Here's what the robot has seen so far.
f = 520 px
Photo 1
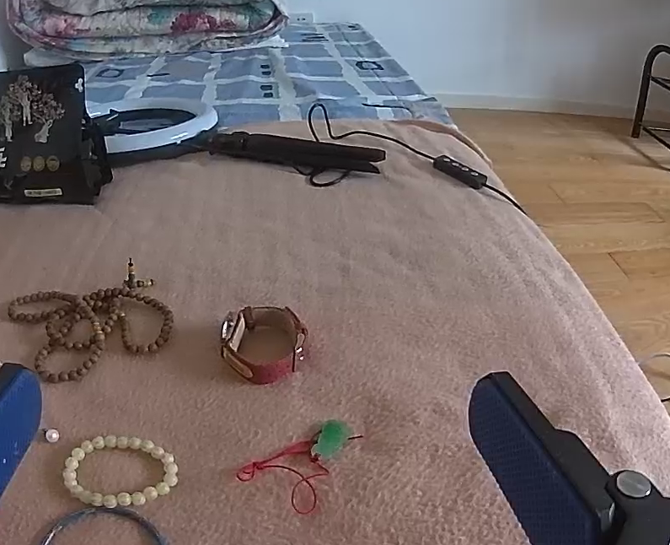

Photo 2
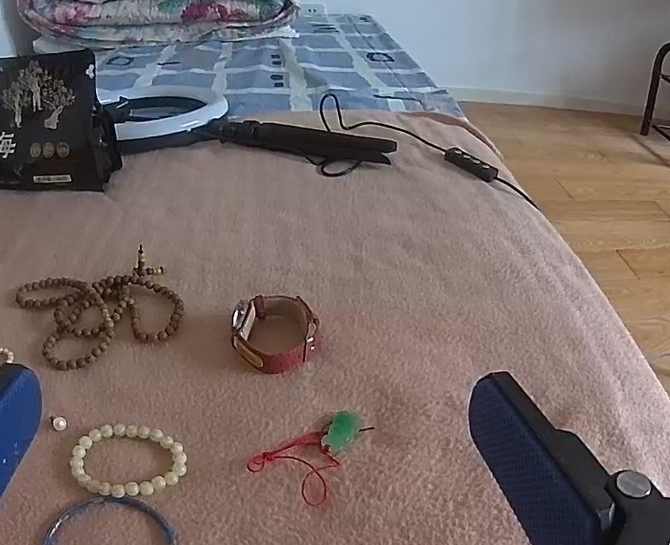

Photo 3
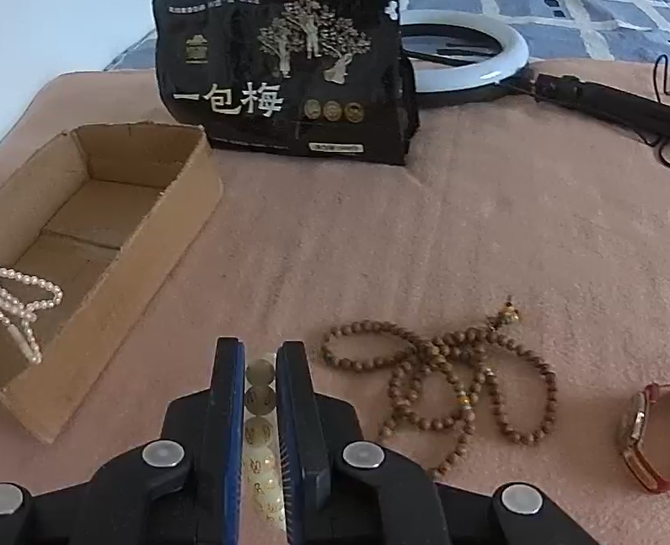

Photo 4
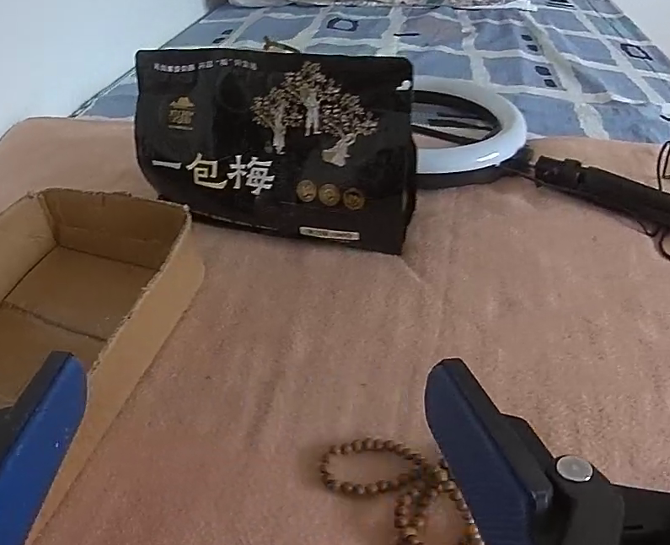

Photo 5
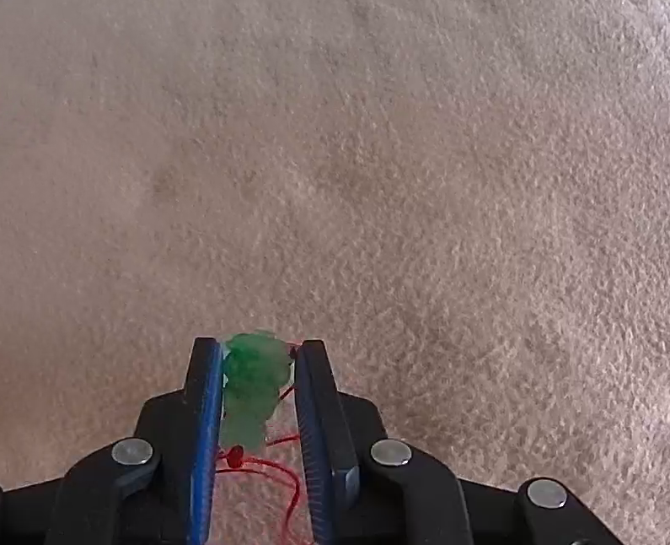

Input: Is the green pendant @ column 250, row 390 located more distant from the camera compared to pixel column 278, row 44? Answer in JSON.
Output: {"value": false}
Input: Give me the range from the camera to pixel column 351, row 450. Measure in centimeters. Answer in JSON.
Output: {"value_cm": 7.9}
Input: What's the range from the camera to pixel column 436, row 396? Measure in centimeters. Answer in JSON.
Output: {"value_cm": 15.9}
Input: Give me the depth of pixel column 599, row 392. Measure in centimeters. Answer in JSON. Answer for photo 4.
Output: {"value_cm": 30.1}
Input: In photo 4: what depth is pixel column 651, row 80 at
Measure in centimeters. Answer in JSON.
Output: {"value_cm": 71.4}
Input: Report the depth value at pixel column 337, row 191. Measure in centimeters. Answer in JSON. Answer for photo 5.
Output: {"value_cm": 18.5}
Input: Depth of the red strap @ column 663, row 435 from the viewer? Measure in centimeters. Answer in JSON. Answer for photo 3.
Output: {"value_cm": 23.8}
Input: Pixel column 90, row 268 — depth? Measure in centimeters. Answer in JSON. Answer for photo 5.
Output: {"value_cm": 17.6}
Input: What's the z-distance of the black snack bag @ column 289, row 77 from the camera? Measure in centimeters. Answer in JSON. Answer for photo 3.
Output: {"value_cm": 41.5}
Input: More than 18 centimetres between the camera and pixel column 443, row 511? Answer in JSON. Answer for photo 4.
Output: {"value": true}
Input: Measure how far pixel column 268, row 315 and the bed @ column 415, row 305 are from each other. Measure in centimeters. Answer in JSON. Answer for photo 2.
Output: {"value_cm": 11.1}
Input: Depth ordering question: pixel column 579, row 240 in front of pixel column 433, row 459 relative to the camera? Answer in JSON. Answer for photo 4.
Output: {"value": false}
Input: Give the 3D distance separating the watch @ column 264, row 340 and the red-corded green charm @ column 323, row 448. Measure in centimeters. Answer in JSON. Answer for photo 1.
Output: {"value_cm": 9.9}
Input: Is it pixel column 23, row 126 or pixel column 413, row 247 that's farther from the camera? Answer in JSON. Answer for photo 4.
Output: {"value": "pixel column 23, row 126"}
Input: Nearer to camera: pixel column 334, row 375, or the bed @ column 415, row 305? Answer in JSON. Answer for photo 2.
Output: {"value": "pixel column 334, row 375"}
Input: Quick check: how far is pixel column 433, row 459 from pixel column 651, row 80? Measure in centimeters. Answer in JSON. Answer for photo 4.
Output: {"value_cm": 76.9}
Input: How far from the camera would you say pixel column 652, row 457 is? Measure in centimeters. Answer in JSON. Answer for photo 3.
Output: {"value_cm": 23.2}
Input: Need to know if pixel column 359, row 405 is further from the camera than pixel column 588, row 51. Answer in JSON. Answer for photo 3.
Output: {"value": false}
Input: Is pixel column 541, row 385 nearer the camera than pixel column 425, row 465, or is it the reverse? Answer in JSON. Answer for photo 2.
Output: {"value": "pixel column 425, row 465"}
